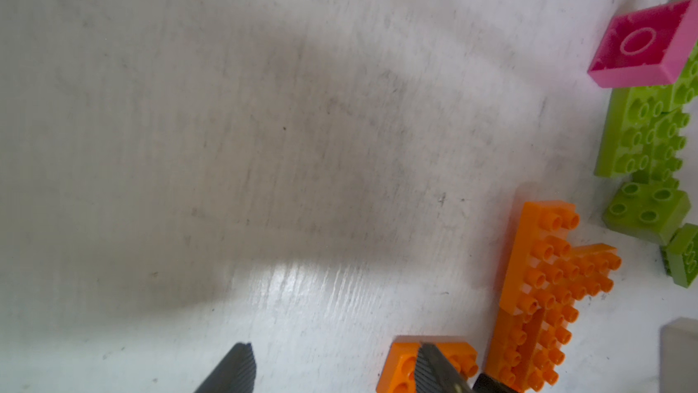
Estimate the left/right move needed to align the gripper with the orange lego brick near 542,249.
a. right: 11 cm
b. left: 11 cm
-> a
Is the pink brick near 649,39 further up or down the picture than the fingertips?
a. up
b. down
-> a
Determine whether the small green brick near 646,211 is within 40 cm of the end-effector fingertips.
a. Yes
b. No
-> a
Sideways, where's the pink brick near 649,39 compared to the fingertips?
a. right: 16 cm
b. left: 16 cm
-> a
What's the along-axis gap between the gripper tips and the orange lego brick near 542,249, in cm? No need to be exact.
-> 6 cm
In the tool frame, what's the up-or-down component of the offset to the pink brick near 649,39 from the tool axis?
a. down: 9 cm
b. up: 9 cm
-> b
